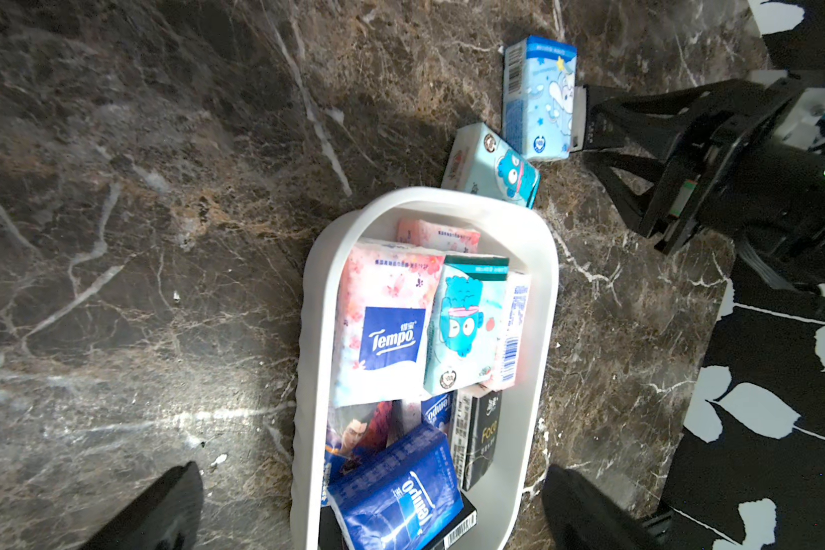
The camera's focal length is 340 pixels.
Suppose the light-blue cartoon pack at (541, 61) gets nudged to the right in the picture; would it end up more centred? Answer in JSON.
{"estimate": "no"}
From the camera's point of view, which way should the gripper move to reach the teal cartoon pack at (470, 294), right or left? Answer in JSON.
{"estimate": "right"}
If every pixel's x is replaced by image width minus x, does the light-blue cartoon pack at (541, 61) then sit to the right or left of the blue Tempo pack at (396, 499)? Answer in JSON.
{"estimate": "left"}
